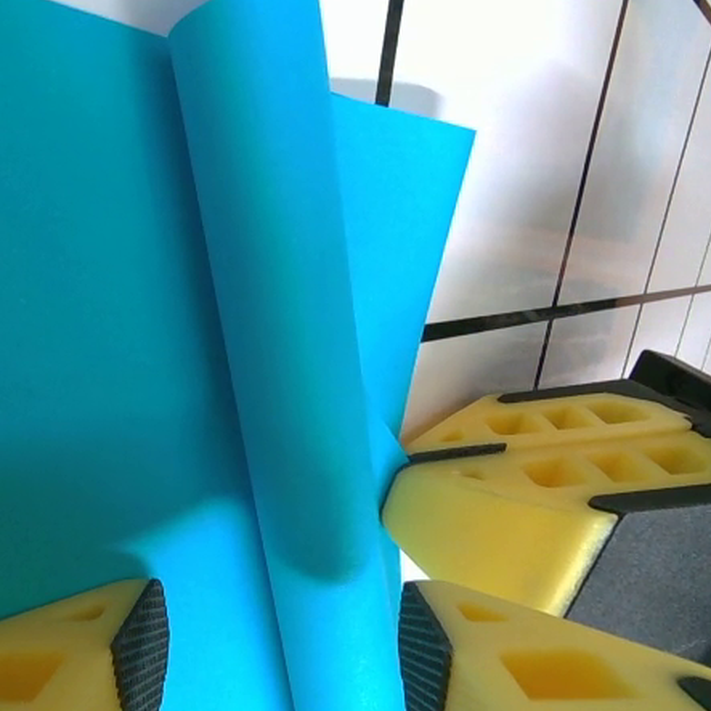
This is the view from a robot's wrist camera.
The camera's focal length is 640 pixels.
(1) What's the depth to the thin cyan-blue paper sheet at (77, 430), in cm?
Solution: Close to 7.9 cm.
(2) In which direction and by how much should the end effector translate sideways to align with the thin cyan-blue paper sheet, in cm?
Solution: Roughly 2.6 cm to the left for the thin cyan-blue paper sheet.
